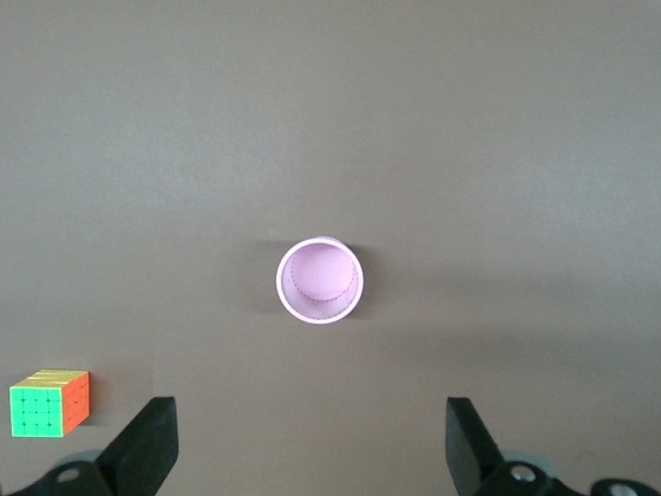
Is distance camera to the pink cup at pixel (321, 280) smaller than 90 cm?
yes
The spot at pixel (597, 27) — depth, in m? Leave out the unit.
0.544
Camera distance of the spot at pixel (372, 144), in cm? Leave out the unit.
56.0
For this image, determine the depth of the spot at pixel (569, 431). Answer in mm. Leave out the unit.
585
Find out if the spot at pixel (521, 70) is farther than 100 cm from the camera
no
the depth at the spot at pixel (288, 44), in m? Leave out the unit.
0.551
